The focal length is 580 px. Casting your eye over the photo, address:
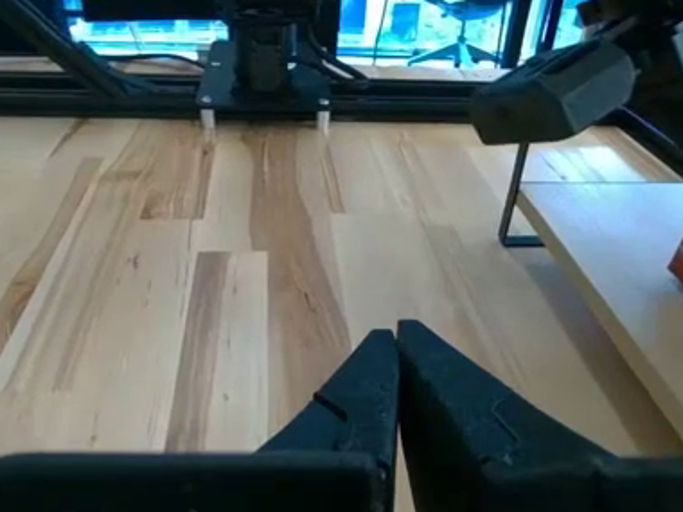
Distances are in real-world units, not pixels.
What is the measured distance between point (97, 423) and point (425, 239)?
234 millimetres

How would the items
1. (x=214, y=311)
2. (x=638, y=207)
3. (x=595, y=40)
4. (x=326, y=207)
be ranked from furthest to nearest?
(x=326, y=207) → (x=638, y=207) → (x=214, y=311) → (x=595, y=40)

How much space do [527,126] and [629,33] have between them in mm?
58

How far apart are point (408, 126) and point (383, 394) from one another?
51.8cm

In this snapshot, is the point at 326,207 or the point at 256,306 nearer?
the point at 256,306

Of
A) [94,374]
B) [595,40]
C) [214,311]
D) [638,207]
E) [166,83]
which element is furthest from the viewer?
[166,83]

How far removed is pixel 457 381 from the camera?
7.8cm

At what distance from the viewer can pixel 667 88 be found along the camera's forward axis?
0.214m

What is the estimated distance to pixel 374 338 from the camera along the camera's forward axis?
95mm

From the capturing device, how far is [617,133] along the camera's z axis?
58.5 centimetres

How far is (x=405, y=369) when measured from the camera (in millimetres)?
85

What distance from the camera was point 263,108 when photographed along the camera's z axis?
535 mm

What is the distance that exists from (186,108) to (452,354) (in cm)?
51.2

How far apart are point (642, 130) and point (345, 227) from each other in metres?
0.348

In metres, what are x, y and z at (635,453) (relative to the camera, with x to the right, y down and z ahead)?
(0.132, 0.089, 0.263)

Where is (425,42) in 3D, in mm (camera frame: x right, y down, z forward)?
(491, -1256, 3401)

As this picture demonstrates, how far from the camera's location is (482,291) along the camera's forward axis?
35.7 cm

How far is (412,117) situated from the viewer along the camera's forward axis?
57.7 centimetres

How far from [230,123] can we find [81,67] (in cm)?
13.8

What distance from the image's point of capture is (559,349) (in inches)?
12.52

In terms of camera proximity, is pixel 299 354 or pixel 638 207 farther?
pixel 638 207

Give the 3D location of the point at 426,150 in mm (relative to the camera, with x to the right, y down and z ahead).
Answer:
(77, -96, 526)

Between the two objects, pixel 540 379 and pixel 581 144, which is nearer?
pixel 540 379
